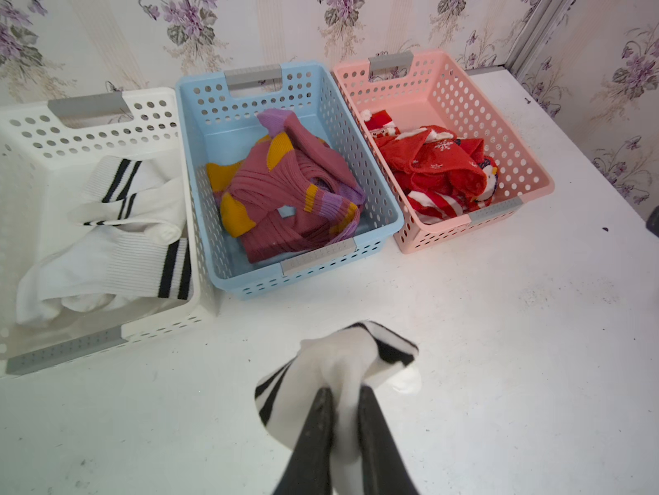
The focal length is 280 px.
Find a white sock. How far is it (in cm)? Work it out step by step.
Pixel: (112, 262)
Opposite edges: (92, 229), (107, 309)
Span in pixels = √((107 - 92)² + (309 - 229)²) = 81 px
Real span ≈ 7.9 cm
Distance = focal length · real span / span in pixels = 280 · 7.9 / 81 = 27.3 cm
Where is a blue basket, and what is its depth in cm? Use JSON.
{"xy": [222, 129], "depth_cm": 44.1}
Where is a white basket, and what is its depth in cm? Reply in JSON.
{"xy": [33, 159], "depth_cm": 36.4}
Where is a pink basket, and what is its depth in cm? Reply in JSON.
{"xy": [433, 97], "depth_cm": 51.9}
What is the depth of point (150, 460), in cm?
26.3
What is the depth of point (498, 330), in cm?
35.4
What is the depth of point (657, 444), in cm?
31.7
